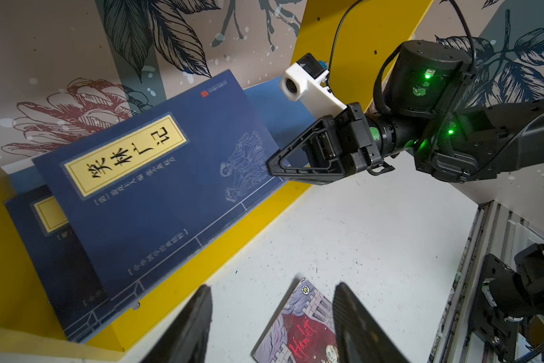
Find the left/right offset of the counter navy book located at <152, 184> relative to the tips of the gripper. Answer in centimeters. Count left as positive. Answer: 10.4
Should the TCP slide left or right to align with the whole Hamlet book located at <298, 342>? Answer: right
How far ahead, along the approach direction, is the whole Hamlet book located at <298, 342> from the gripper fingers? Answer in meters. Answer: 0.121
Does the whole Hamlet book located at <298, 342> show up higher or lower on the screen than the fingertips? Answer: lower
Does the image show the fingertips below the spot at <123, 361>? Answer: no
